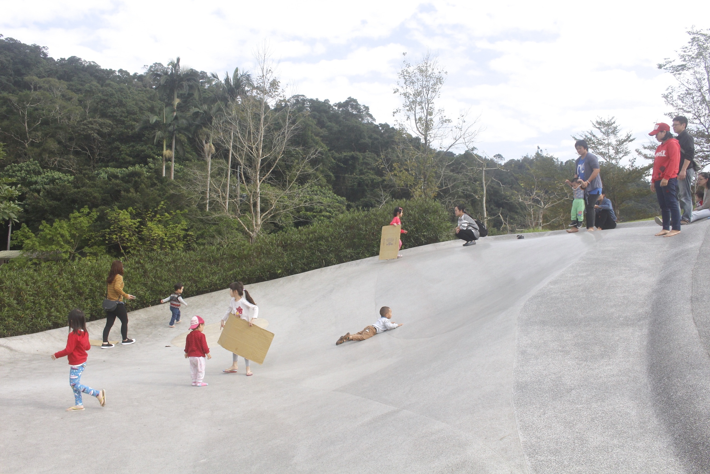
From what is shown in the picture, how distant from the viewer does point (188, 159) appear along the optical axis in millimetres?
44500

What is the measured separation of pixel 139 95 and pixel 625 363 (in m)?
60.0

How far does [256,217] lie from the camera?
75.1ft

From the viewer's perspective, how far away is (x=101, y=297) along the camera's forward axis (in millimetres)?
10414

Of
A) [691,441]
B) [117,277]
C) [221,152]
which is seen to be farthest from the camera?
[221,152]

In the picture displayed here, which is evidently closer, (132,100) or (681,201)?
(681,201)

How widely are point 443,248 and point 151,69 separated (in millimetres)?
53162

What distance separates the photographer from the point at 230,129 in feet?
70.5

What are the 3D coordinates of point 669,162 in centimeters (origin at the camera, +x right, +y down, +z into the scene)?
(508, -120, 702)

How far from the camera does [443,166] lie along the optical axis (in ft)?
82.3

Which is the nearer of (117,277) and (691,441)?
(691,441)

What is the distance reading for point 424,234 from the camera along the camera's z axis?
13.4 metres

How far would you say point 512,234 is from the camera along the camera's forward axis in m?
15.5

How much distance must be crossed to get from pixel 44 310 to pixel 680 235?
1239 centimetres

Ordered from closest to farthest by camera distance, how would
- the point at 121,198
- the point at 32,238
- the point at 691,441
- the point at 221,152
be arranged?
the point at 691,441
the point at 32,238
the point at 121,198
the point at 221,152

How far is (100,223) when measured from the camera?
2612cm

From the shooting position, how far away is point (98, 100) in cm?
4969

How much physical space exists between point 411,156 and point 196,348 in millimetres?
20185

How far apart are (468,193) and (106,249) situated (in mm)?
30221

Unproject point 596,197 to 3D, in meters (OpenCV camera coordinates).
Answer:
(5.18, -0.85, 9.33)

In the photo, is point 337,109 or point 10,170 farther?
point 337,109

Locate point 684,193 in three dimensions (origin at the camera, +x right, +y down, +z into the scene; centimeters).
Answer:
(644, -86, 848)

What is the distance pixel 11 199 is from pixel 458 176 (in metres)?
35.9
